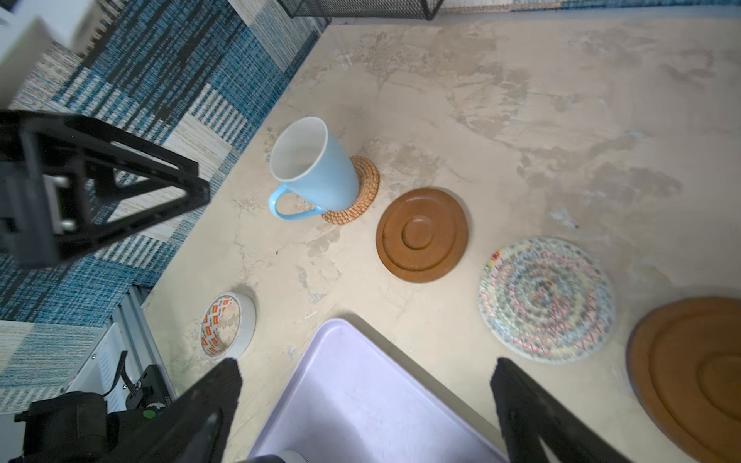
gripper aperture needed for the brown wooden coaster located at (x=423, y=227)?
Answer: Around 10.9cm
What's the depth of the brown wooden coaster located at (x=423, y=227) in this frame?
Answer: Around 31.6cm
